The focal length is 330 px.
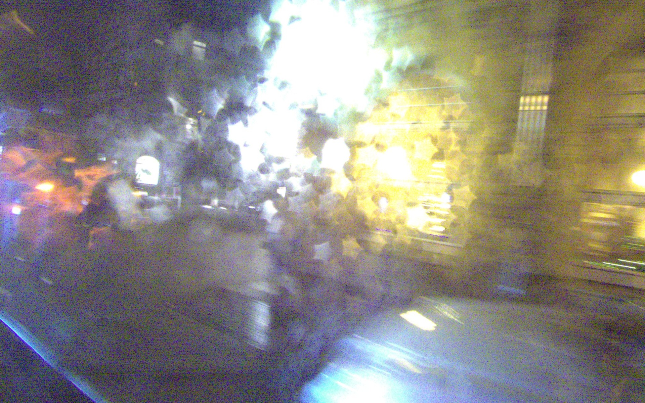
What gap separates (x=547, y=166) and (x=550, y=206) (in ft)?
1.62

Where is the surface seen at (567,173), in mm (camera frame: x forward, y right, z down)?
(4177, 3072, -455)

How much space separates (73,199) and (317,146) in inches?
278

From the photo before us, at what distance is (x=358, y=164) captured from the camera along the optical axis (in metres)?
5.95

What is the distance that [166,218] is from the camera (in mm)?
14333

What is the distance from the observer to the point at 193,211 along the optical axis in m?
20.7

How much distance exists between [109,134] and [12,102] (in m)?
7.96

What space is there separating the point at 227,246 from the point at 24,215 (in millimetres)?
3848

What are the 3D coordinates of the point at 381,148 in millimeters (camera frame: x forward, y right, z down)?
(6214, 1082, -1119)

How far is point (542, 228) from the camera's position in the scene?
4.28m

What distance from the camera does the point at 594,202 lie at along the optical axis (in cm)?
434

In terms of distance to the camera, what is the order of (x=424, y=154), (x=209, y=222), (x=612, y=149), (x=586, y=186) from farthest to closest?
(x=424, y=154) > (x=209, y=222) > (x=612, y=149) > (x=586, y=186)

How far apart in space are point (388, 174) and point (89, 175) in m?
8.05

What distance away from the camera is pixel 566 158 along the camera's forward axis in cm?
420

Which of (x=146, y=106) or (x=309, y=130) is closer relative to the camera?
(x=309, y=130)

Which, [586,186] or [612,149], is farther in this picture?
[612,149]

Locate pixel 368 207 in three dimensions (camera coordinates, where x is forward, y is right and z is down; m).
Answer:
(6.24, 0.83, -0.05)

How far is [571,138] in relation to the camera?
4185 millimetres

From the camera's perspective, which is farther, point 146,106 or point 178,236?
point 146,106

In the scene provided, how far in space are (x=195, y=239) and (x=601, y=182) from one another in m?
8.34

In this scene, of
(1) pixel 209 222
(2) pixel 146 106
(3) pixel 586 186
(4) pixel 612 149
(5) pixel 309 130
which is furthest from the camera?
(2) pixel 146 106

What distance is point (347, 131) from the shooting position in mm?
5907

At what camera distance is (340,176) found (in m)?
5.95
